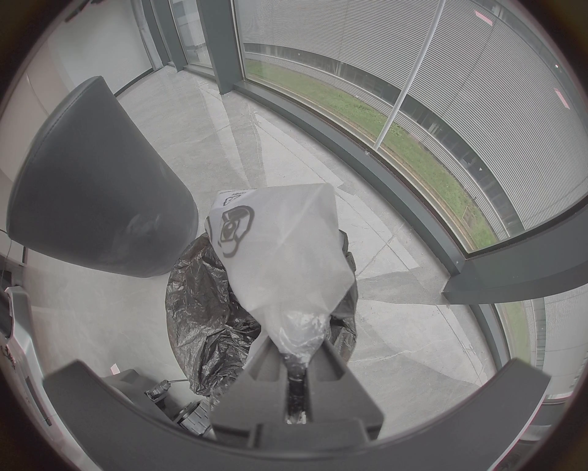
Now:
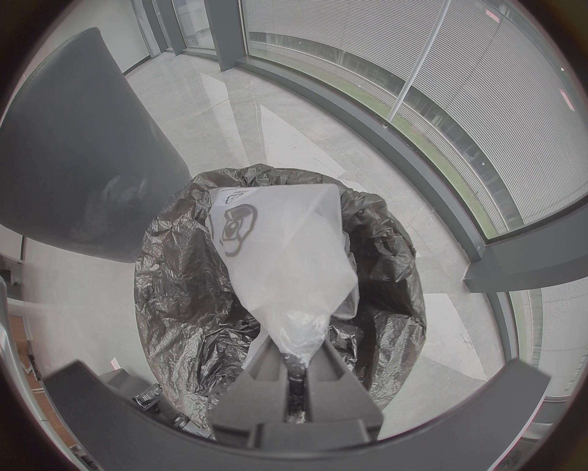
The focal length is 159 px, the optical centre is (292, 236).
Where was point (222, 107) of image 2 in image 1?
[221, 135]
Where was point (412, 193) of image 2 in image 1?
[390, 214]
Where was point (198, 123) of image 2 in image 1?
[200, 150]
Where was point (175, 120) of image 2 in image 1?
[178, 145]
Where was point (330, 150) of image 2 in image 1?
[316, 178]
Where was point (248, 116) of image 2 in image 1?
[244, 146]
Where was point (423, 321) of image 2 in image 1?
[354, 330]
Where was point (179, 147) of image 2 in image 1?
[183, 173]
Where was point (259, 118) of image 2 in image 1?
[254, 147]
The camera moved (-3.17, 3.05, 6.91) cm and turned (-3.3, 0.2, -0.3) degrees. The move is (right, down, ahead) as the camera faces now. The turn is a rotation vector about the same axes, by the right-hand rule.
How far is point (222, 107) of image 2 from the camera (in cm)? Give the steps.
In image 1: (221, 135)
Lens distortion: too large to triangulate
Depth by eye ≈ 47.9 cm
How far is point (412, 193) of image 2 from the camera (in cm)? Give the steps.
In image 1: (390, 214)
Lens distortion: too large to triangulate
Depth by eye ≈ 38.4 cm
